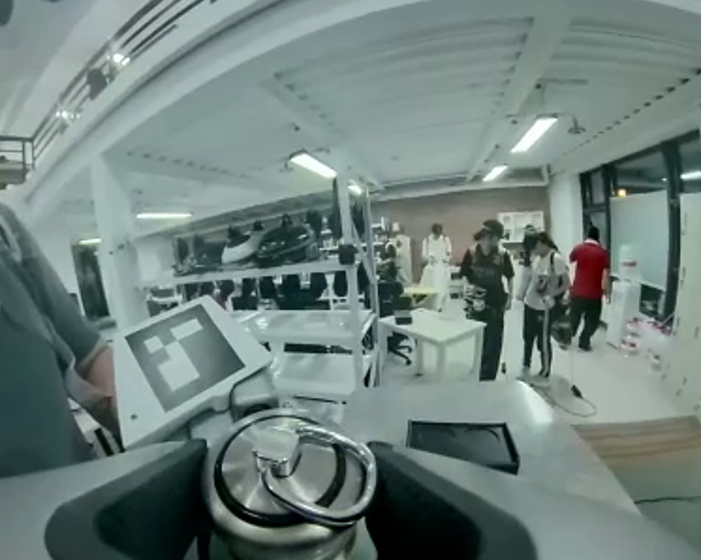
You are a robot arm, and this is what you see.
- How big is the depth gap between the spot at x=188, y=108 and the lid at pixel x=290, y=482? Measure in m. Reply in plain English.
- The spot at x=188, y=108 is farther by 1.60 m.
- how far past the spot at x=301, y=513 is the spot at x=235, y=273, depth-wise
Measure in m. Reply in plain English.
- The spot at x=235, y=273 is 1.66 m farther back.
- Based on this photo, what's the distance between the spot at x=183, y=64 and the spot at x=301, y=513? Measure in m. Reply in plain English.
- Approximately 2.32 m.
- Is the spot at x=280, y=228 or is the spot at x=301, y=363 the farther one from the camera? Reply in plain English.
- The farther one is the spot at x=301, y=363.
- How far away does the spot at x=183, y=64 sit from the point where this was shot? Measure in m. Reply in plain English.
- Roughly 1.46 m.
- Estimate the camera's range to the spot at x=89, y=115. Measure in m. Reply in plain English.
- About 1.69 m from the camera.
